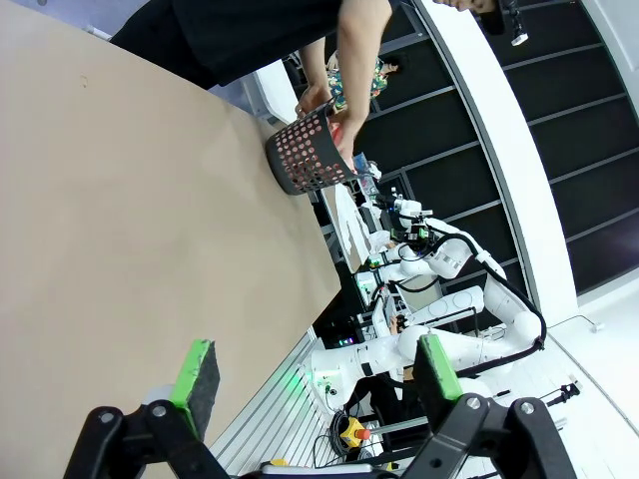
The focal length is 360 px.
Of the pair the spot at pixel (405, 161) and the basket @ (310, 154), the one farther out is the spot at pixel (405, 161).
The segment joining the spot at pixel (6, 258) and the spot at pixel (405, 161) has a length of 15.8 feet.
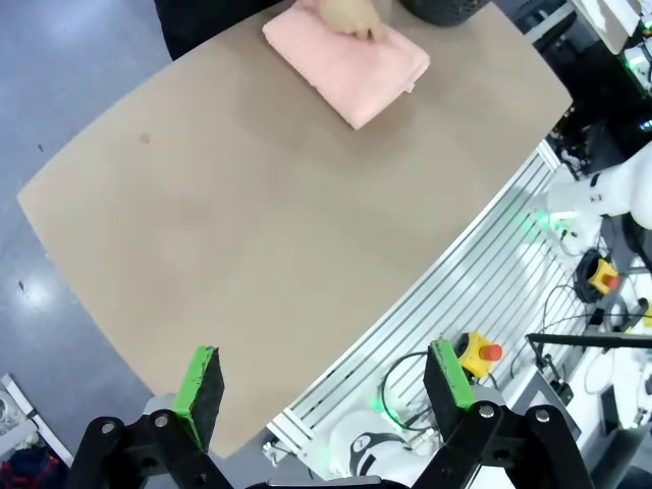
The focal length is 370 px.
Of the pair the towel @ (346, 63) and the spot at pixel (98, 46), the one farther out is the spot at pixel (98, 46).
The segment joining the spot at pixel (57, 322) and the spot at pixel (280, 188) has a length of 4.2 feet.
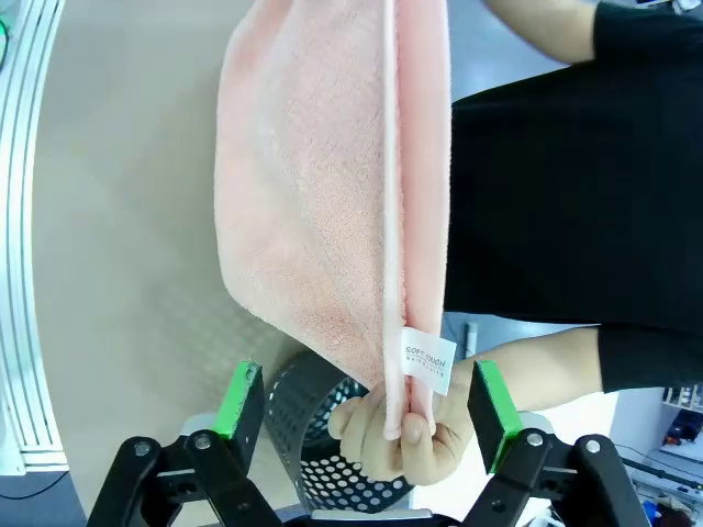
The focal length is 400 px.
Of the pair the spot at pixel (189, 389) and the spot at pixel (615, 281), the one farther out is the spot at pixel (189, 389).
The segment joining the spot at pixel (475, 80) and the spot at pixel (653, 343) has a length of 6.6 feet.
